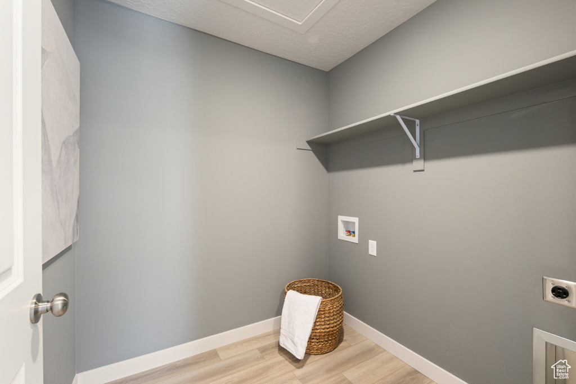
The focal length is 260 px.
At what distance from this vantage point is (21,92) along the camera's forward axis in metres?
0.57

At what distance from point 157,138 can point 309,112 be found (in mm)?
1380

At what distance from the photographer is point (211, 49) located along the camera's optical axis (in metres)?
2.04

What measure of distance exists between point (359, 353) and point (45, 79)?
7.86 ft

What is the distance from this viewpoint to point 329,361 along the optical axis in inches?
73.6

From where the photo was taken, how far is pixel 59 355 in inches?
50.2

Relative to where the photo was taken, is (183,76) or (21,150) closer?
(21,150)

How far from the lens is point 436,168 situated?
5.49ft

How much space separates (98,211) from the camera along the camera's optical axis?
1.65 meters

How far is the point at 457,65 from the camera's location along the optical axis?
156cm

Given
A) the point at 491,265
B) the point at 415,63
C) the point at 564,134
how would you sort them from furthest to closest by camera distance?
the point at 415,63 → the point at 491,265 → the point at 564,134

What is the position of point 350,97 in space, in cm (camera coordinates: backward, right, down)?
(-235, 56, -85)

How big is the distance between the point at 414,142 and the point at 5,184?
1.88 m

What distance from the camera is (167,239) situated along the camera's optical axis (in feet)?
6.10

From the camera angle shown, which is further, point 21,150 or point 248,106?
point 248,106

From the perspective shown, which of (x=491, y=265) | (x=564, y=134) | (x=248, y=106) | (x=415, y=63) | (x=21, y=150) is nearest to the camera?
(x=21, y=150)

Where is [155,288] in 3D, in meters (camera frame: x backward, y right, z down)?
(-1.81, -0.92, 0.67)

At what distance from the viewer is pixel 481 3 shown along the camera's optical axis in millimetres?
1450

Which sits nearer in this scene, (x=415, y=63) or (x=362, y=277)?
(x=415, y=63)

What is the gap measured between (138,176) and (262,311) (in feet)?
4.82

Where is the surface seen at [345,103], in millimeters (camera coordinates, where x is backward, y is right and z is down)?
(-2412, 529, -820)

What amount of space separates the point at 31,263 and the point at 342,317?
6.35 ft

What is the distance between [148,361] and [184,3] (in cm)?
239
